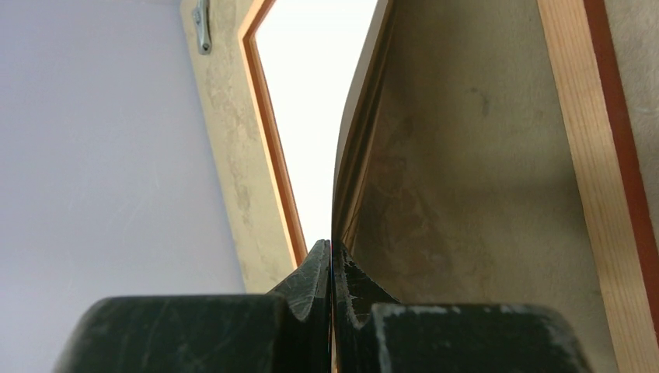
[request] The surface at column 254, row 40 is how far from the camera?
[reply] Its depth is about 392 millimetres.
[request] The surface at column 623, row 193 is how far from the camera?
[reply] Its depth is about 121 millimetres.
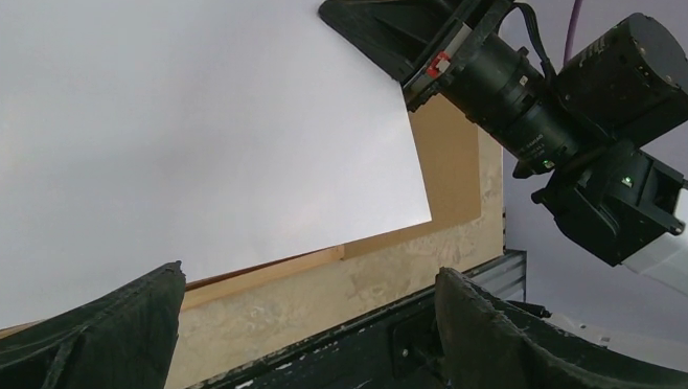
[request] The surface at column 304, row 108 is how far from the camera?
[reply] Its depth is about 311 millimetres.
[request] The surface at column 682, row 193 is how far from the camera?
[reply] Its depth is about 324 millimetres.
